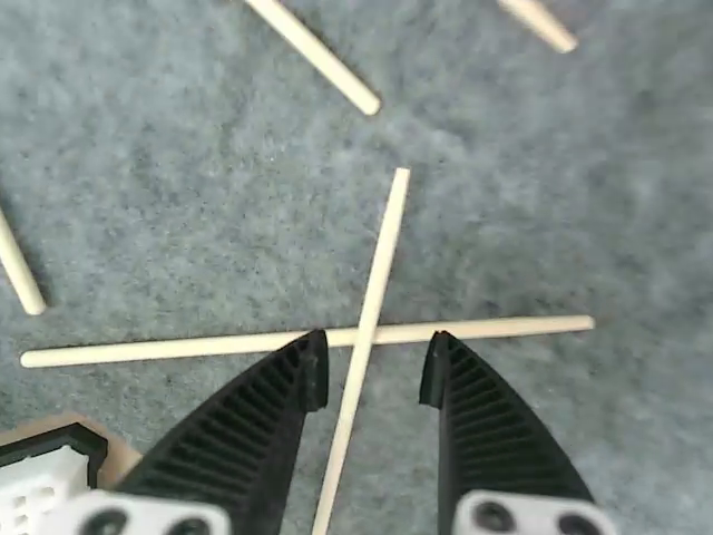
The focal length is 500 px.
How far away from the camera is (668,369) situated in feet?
0.679

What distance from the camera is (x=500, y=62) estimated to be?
16.1cm

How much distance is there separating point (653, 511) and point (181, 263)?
24.2 cm

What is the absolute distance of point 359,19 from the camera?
0.155 meters

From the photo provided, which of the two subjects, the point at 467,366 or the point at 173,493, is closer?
the point at 173,493

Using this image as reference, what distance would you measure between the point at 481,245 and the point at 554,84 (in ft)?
0.188

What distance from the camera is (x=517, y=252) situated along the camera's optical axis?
0.182 meters

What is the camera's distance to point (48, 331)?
0.614ft

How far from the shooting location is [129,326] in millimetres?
188

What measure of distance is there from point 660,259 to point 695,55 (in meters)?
0.070

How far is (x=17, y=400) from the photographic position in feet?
0.625

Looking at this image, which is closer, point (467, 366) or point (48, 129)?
point (467, 366)

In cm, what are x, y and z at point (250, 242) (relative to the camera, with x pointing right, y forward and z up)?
(-3.6, 17.9, 0.8)

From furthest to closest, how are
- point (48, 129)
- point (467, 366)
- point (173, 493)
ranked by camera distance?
point (48, 129) > point (467, 366) > point (173, 493)

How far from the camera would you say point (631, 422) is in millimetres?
217

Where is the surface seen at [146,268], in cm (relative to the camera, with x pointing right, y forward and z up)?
(-7.3, 18.2, -0.1)

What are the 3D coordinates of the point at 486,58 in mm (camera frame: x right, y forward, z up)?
(43, 160, 65)

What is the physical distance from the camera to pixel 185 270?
0.182 metres

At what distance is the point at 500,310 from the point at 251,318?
0.307 feet

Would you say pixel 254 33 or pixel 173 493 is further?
pixel 254 33

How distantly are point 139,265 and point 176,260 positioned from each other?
13 millimetres

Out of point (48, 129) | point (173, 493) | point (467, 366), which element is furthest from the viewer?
point (48, 129)

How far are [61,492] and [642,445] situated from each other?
231 millimetres
